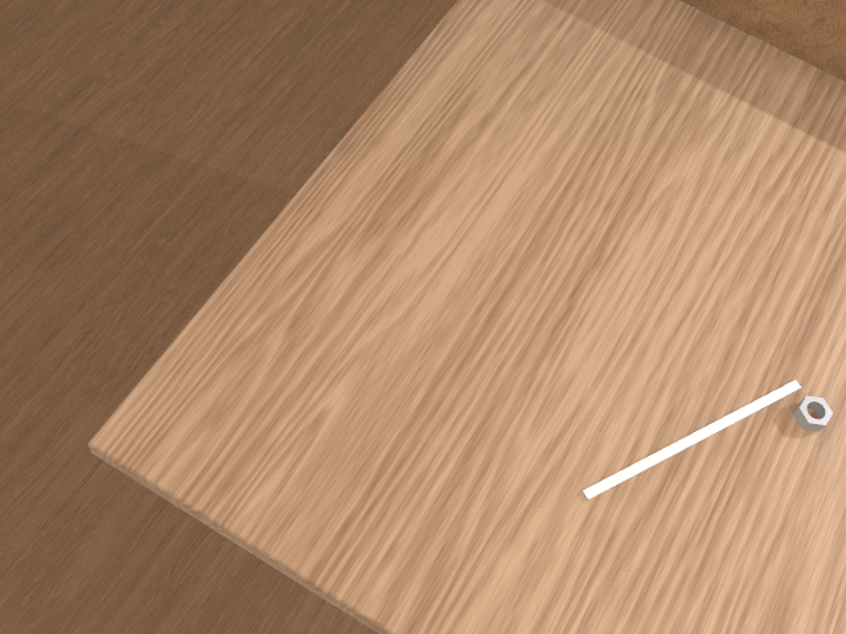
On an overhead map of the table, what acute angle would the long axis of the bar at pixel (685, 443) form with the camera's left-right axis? 29 degrees
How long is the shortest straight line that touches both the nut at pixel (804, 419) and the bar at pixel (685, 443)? 1.2 cm
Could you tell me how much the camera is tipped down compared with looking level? 60 degrees
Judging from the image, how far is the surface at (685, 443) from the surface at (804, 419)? 13.4 cm
